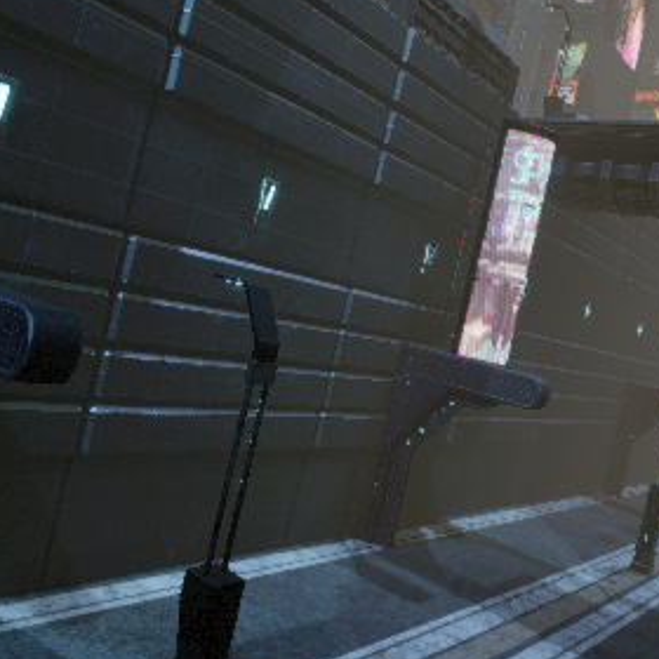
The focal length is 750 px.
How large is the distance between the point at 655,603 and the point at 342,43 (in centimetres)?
1557

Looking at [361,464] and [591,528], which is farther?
[591,528]

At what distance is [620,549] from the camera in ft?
79.3

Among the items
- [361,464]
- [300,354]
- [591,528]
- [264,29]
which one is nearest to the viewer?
[264,29]

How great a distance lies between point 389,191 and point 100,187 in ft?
24.6

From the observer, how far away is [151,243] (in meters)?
12.3

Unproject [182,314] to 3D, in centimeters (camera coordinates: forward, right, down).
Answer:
(1307, -257, -31)

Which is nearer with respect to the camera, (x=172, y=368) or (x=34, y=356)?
(x=34, y=356)

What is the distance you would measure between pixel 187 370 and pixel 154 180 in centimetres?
343

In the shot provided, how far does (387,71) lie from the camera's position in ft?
52.5

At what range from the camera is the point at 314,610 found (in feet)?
46.6

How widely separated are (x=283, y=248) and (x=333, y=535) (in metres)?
7.44

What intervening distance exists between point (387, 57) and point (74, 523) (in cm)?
1130

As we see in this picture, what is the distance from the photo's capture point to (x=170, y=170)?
12468 millimetres

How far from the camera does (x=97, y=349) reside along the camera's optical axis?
1219cm

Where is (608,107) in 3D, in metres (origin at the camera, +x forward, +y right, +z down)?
(54.12, 20.24, -16.34)

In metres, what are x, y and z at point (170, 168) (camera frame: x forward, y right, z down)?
(12.46, -2.68, -2.75)

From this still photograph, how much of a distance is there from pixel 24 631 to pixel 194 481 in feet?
13.5

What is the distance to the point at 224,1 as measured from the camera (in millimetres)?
12378

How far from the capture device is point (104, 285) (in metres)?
12.0

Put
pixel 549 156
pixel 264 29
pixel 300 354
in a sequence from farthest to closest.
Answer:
pixel 549 156 > pixel 300 354 > pixel 264 29

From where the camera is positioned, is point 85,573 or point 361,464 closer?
point 85,573

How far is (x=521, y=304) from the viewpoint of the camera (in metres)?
23.9
